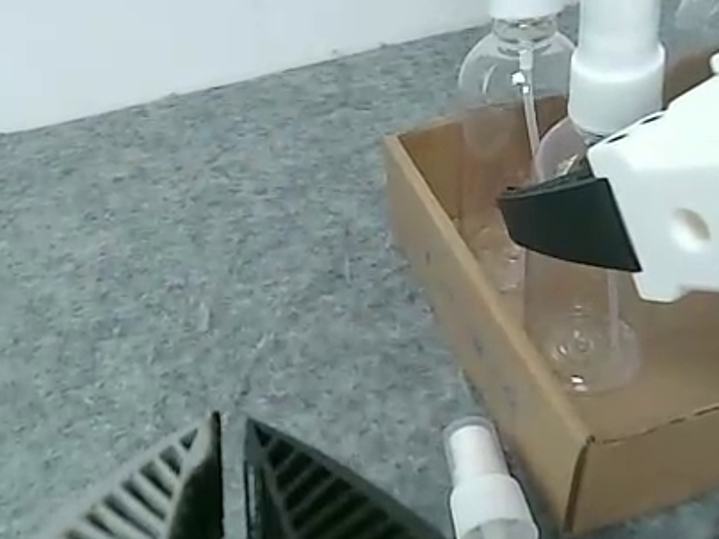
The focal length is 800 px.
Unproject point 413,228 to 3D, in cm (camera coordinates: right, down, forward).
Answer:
(2.0, -1.5, 29.7)

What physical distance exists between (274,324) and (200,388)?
38 mm

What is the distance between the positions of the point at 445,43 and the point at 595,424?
0.750ft

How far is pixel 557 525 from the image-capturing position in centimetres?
23.1

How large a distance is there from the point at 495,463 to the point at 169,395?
0.119 m

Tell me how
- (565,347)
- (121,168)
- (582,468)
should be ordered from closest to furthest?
(582,468)
(565,347)
(121,168)

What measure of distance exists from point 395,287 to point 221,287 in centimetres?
6.9

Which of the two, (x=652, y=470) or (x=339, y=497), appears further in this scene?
(x=652, y=470)

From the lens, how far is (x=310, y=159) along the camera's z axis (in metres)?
0.368

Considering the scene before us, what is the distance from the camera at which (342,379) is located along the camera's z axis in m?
0.280

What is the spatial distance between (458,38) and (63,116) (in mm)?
219

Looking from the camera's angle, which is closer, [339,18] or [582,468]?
[582,468]

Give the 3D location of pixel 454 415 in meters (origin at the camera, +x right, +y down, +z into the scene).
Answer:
(0.032, 0.049, 0.268)

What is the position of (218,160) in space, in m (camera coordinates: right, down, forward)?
(-0.066, -0.051, 0.373)

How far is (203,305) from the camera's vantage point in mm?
311

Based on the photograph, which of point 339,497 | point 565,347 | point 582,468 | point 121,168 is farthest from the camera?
point 121,168

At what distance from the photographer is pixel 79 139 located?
1.299ft

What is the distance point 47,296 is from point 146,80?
168mm

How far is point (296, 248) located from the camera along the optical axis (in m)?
0.328

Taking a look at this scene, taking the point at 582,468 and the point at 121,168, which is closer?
the point at 582,468

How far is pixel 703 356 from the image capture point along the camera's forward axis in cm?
27.7

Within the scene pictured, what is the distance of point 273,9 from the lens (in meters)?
0.441

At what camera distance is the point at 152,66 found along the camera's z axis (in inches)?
17.40
